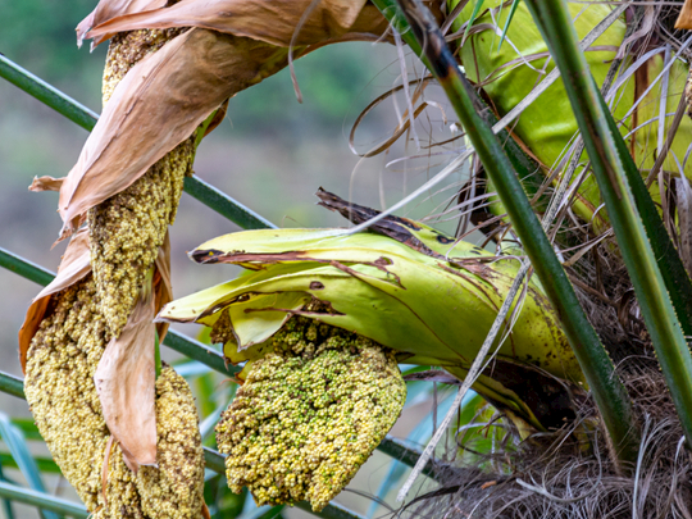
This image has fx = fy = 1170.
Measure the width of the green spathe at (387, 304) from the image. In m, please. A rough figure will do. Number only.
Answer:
0.08
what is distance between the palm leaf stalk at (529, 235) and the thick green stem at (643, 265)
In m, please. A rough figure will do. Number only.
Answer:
0.06
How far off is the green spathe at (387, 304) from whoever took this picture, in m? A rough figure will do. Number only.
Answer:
0.71
